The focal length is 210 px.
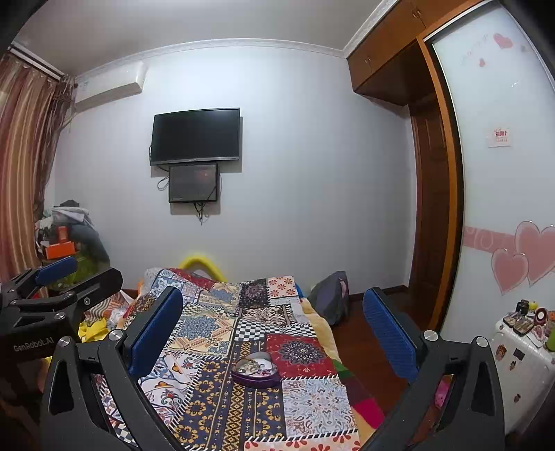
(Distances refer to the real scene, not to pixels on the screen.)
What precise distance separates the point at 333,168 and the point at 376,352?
4.844 feet

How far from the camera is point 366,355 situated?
1.160 meters

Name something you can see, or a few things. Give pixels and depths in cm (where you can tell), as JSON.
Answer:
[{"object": "wardrobe door", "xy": [502, 173]}, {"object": "dark bag", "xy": [330, 298], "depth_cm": 153.8}]

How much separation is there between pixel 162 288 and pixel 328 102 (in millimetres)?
1894

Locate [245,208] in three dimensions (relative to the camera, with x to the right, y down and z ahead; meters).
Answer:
(-0.195, -0.163, 1.653)

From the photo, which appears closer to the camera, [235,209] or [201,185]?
[201,185]

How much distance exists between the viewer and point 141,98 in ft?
4.623

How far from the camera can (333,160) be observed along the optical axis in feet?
5.559

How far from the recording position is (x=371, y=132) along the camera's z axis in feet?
5.612

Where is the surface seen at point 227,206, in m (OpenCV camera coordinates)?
(-0.340, -0.176, 1.635)

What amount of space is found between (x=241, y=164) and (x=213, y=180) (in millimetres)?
253

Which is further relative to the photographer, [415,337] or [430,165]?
[430,165]

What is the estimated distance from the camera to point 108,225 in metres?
1.510

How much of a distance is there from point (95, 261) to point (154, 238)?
25.97 inches

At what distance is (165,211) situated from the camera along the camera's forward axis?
1.576 m

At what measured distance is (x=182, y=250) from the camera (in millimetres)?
1631

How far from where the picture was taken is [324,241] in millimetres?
1767

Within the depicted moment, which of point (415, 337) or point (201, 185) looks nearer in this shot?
point (415, 337)
